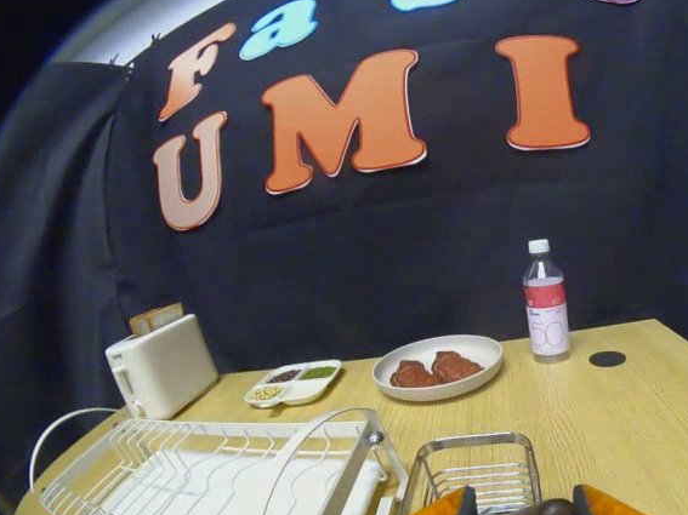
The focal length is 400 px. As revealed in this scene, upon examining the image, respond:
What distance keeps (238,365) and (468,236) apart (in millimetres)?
647

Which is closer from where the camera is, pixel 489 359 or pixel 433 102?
pixel 489 359

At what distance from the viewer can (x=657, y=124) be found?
1.785ft

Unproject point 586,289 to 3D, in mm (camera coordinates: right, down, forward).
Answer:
(431, 56, 616)

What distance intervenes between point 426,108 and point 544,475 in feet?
2.358

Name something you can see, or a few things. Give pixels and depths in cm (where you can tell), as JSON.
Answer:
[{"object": "dish rack", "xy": [206, 496], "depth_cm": 33.4}, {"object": "basket", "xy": [476, 480]}]

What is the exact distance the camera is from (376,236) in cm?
77.0

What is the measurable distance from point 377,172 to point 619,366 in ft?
1.901

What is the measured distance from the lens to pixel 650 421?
0.258m

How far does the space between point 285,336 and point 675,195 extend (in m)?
0.861

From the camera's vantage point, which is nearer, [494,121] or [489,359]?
[489,359]

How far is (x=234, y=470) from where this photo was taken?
14.74 inches

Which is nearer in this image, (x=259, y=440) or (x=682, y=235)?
(x=259, y=440)

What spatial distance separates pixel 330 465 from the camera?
34.4 cm

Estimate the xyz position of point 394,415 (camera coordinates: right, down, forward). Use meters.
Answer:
(0.052, 0.216, 0.446)

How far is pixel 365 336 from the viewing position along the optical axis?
792 mm

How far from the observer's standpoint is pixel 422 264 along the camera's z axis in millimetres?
736

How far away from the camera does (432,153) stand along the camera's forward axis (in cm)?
71.9
